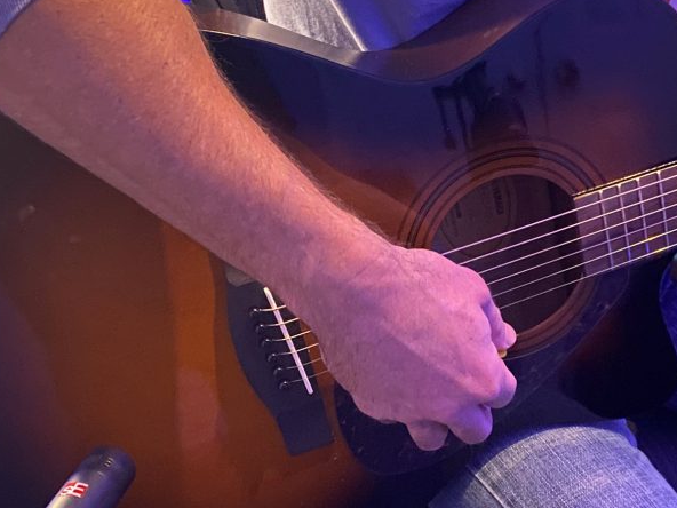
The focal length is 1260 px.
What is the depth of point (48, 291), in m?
0.880
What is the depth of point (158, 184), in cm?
80.7
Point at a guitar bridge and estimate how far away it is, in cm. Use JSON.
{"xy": [278, 362], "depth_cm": 93.1}
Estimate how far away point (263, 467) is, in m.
0.949
